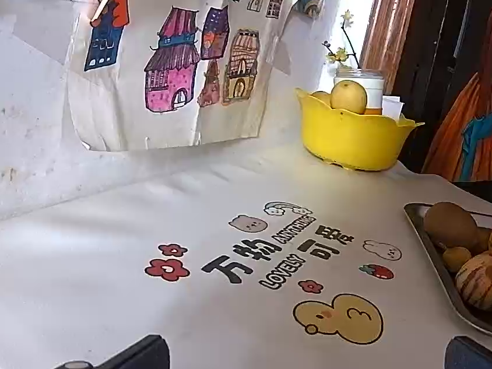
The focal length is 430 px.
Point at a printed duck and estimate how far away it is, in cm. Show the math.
Pixel: (337, 316)
Edges: (294, 306), (383, 325)
Span in pixels = sqrt((383 - 294)^2 + (325 - 306)^2) = 91 px
Actual span ≈ 6.3 cm
Depth = focal length * actual span / span in pixels = 430 * 6.3 / 91 = 29.8 cm
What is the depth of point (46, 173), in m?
0.32
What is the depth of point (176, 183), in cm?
45.4
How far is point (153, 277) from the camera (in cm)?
28.0
